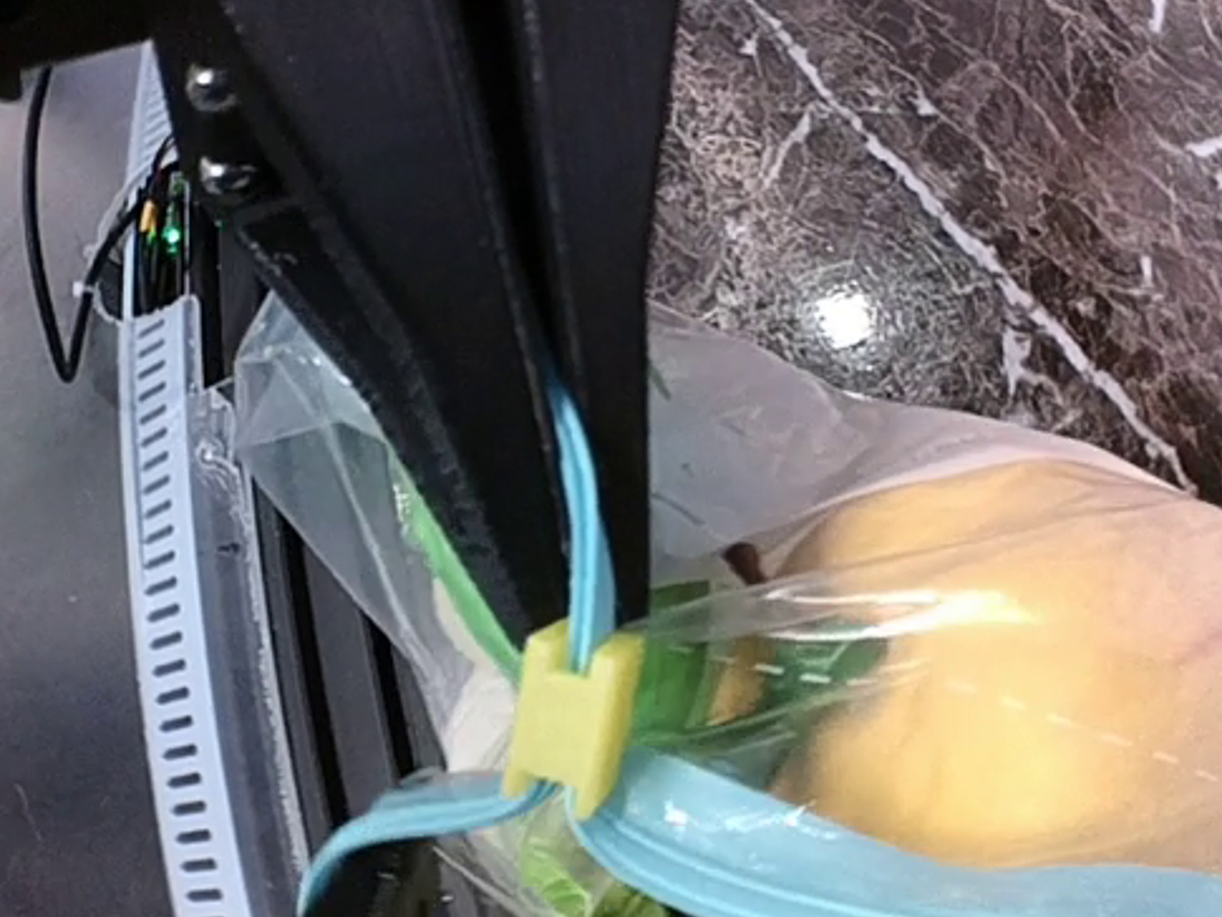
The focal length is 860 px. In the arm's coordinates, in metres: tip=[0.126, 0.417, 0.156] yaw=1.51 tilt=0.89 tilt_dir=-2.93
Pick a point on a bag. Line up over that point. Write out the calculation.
Bag: pixel (981, 721)
Where the gripper would land: (553, 822)
Error right in the image ≈ 0.046 m
Error up in the image ≈ 0.010 m
Image right, in the arm's axes = (cos(yaw), sin(yaw)) = (cos(1.51), sin(1.51)) = (0.061, 0.998)
Image up, in the arm's axes = (-sin(yaw), cos(yaw)) = (-0.998, 0.061)
Move = error right × image right + error up × image up = 0.046 × (0.061, 0.998) + 0.010 × (-0.998, 0.061) = (-0.007, 0.047) m
New position = tip + move = (0.126, 0.417) + (-0.007, 0.047) = (0.119, 0.464) m
Length of the move = √((-0.007)² + 0.047²) = 0.048 m
Lined up before moving (within 0.02 m)? 0.048 ≥ 0.02, so no
